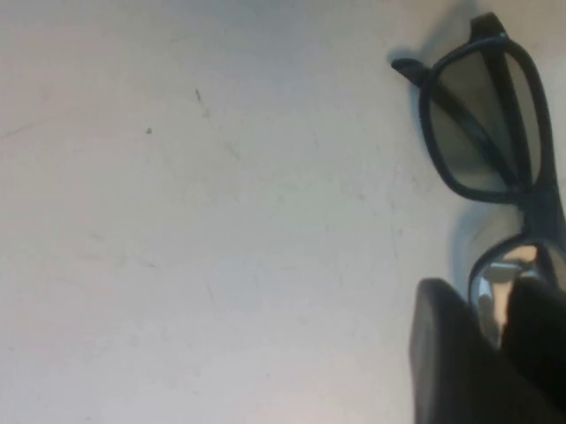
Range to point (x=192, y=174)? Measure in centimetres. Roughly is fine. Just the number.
23
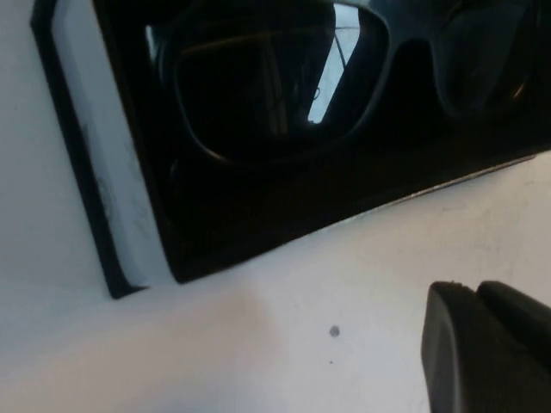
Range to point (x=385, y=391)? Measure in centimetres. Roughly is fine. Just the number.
19
